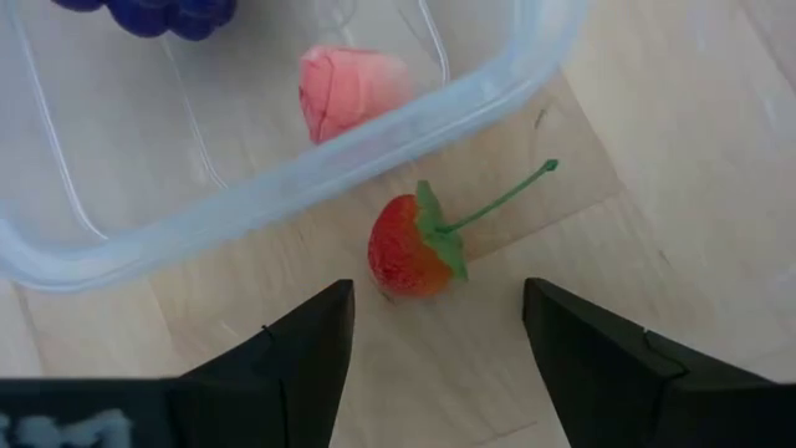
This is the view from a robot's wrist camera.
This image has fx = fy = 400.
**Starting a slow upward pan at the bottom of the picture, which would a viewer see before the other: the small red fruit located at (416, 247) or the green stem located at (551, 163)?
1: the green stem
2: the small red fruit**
2

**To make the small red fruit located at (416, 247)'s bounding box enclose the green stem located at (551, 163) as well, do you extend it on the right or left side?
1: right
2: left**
1

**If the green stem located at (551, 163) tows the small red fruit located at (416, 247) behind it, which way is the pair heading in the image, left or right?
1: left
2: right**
2

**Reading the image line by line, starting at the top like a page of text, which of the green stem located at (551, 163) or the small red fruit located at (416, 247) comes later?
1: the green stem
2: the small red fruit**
2

